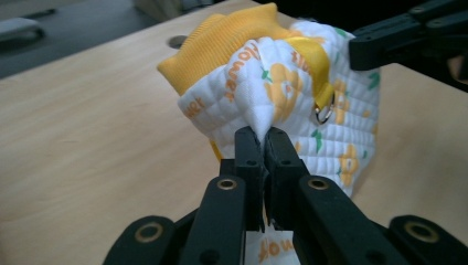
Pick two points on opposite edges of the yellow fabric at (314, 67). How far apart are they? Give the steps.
True size ≈ 4.8 cm
Endpoints: (300, 37), (330, 98)
Apparent size = sqrt((330 - 300)^2 + (98 - 37)^2) = 68 px
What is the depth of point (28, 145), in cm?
28.2
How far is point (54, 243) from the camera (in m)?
0.215
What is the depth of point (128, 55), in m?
0.408
